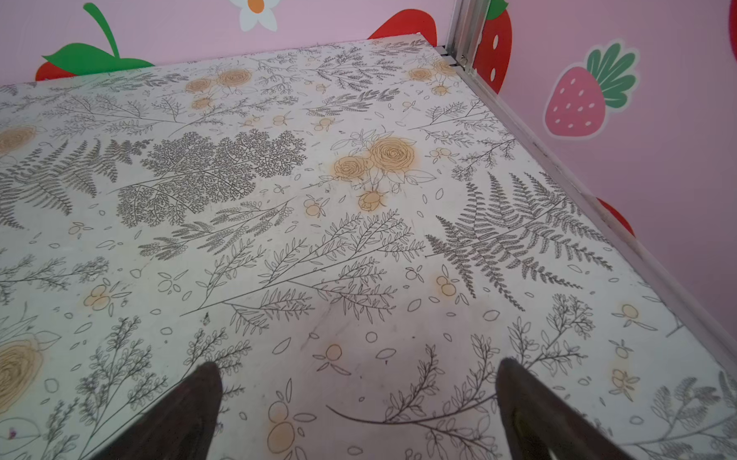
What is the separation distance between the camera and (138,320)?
178 millimetres

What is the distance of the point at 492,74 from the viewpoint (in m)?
0.397

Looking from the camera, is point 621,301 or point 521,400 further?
point 621,301

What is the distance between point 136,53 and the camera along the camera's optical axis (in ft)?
1.151

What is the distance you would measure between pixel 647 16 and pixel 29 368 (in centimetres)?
49.3

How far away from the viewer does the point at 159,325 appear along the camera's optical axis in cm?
17.7

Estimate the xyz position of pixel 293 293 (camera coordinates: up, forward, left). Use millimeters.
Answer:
(-41, 193, 53)

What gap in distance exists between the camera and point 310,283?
0.648 feet

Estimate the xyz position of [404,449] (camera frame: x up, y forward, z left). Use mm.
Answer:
(-106, 150, -18)

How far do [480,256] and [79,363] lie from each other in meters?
0.269

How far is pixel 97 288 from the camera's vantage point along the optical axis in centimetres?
18.8

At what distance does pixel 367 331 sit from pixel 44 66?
19.94 inches

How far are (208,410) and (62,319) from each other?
172mm

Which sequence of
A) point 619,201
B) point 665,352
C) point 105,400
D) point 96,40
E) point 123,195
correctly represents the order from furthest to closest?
point 96,40 → point 619,201 → point 123,195 → point 665,352 → point 105,400

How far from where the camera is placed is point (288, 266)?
0.670 feet

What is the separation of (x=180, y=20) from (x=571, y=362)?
0.517 m

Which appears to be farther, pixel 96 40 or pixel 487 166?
pixel 96 40

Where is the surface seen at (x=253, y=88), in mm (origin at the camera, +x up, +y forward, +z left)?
(174, 355, 151)

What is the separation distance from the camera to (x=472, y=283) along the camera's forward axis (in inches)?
7.96

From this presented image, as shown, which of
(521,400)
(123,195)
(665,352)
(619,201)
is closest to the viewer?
(521,400)

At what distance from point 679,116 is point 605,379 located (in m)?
0.198

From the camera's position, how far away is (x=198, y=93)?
347 millimetres

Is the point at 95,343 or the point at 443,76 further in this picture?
the point at 443,76
